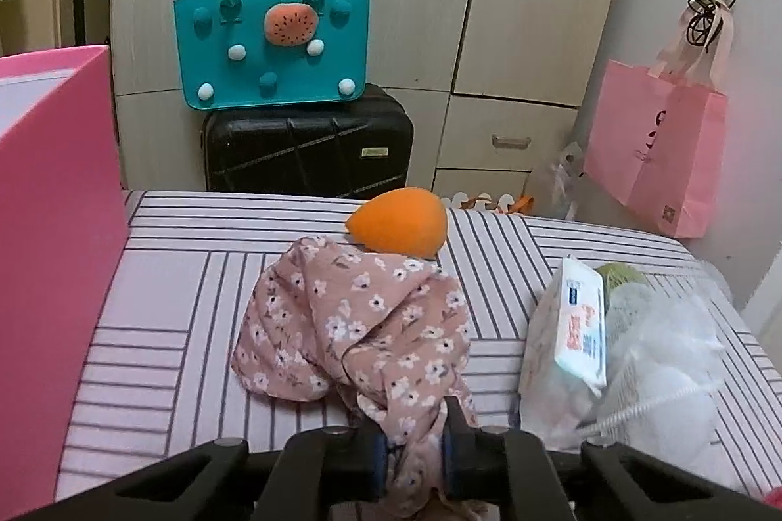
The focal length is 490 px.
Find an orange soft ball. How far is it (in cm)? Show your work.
Location: (401, 220)
Edge pixels: (352, 214), (446, 226)
Apparent size = √((446 − 352)² + (226 − 214)²) = 95 px
Actual size ≈ 5.0 cm
Depth = focal length × actual size ÷ apparent size = 490 × 5.0 ÷ 95 = 25.8 cm
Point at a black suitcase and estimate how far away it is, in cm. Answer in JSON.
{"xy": [306, 151], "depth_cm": 75.3}
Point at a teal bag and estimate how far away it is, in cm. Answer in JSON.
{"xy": [273, 43], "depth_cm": 63.2}
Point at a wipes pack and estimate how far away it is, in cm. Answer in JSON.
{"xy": [579, 328], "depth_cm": 18.4}
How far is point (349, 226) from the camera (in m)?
0.26
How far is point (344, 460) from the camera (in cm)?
9.8
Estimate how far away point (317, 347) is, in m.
0.14
